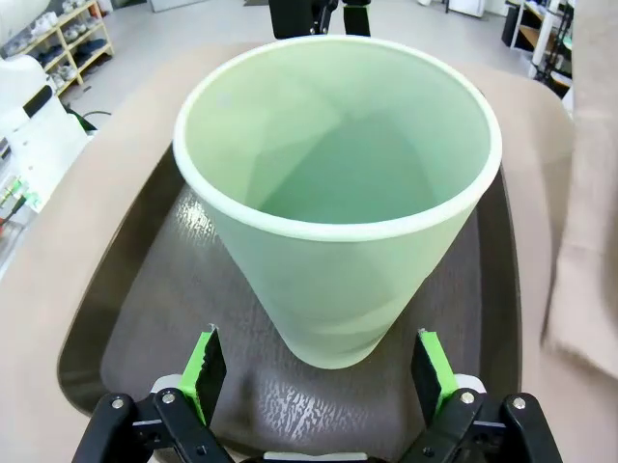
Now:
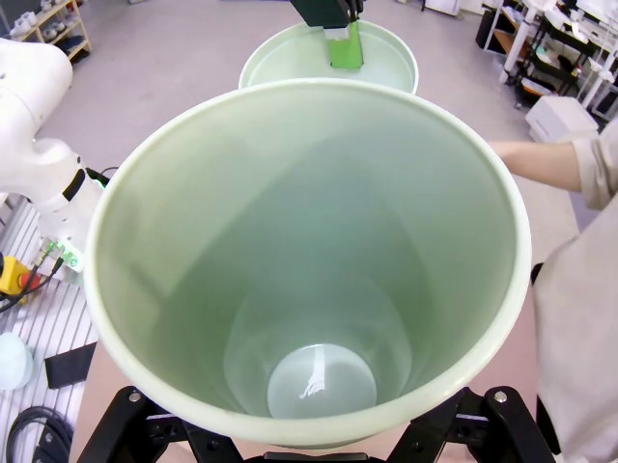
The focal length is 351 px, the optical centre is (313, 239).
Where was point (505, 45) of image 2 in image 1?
[532, 40]
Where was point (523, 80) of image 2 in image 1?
[552, 73]
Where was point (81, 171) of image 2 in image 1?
[48, 88]
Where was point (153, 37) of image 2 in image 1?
[174, 39]
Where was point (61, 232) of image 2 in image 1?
[22, 161]
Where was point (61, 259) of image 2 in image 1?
[23, 198]
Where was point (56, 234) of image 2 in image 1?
[17, 164]
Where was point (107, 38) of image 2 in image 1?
[130, 42]
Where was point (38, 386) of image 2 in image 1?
out of view
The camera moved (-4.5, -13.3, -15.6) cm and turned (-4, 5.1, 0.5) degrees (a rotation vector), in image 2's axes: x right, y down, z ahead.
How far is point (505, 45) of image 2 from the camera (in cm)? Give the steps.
Same point in image 1: (532, 40)
Lens distortion: too large to triangulate
Depth by eye ~ 212.8 cm
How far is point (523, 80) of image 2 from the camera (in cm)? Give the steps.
Same point in image 1: (552, 73)
Lens distortion: too large to triangulate
Depth by eye ~ 205.1 cm
